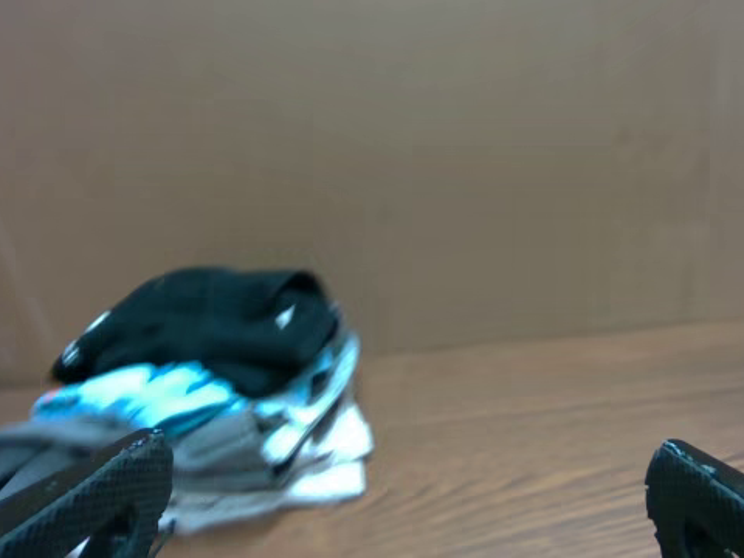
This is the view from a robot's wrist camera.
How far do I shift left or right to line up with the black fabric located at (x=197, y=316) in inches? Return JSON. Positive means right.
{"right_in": -7.5}
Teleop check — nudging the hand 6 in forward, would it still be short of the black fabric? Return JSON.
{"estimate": true}
